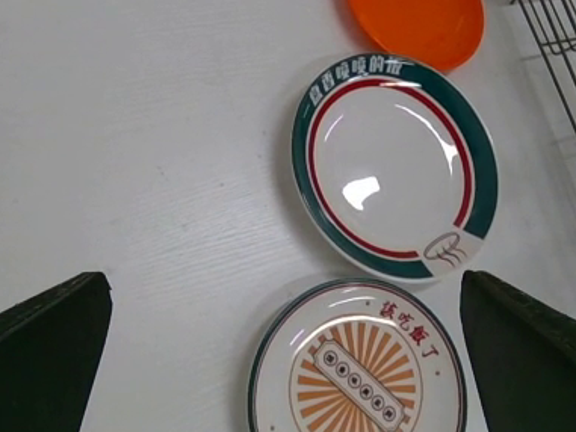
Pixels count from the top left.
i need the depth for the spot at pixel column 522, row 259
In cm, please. 53.3 cm
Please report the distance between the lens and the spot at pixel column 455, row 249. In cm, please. 49.1 cm
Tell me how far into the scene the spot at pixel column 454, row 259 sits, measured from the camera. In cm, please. 48.5 cm
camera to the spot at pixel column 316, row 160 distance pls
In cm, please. 47.2 cm
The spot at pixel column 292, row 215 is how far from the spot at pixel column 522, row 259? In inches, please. 8.9 in
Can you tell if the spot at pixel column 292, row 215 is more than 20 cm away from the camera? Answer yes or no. yes
